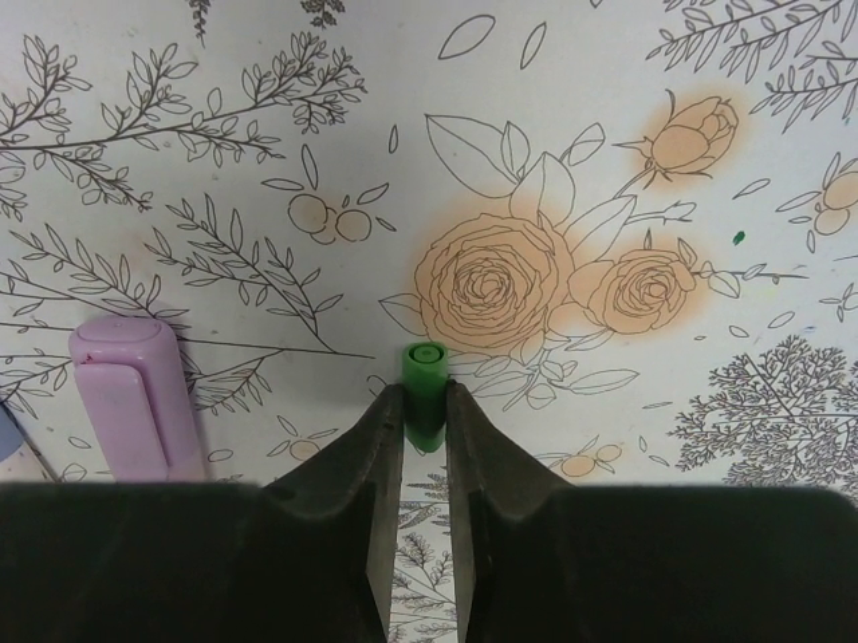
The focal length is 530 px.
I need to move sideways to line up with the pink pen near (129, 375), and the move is 0.067 m left.
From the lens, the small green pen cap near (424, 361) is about 0.140 m away.
